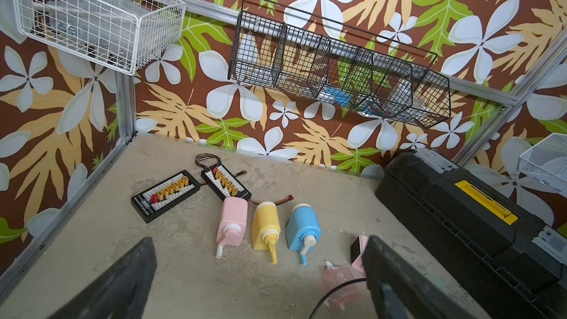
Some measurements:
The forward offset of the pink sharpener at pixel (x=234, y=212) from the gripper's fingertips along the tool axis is 26 centimetres.
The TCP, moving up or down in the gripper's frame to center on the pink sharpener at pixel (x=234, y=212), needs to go 26 centimetres down.
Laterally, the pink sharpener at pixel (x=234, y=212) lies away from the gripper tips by 6 centimetres left.
